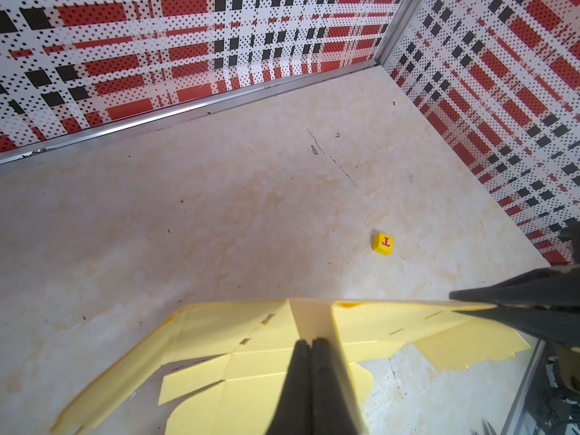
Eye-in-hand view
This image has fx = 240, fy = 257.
Question: Do you think the surface at (188, 52) or the surface at (94, 27) is closer to the camera?
1) the surface at (188, 52)
2) the surface at (94, 27)
Answer: 2

Question: The surface at (270, 401) is how far from the camera?
1) 14 cm
2) 24 cm
Answer: 2

Question: Taking depth into account, what's the distance between the surface at (94, 27) and the surface at (291, 199)?
1) 50 cm
2) 34 cm
3) 75 cm
4) 23 cm
Answer: 2

Question: Which is nearer to the camera, would you say: the surface at (344, 23) or the surface at (336, 280)?
1) the surface at (344, 23)
2) the surface at (336, 280)
Answer: 2

Question: Calculate the distance from the surface at (344, 23) to the surface at (270, 401).
1) 70 cm
2) 137 cm
Answer: 1

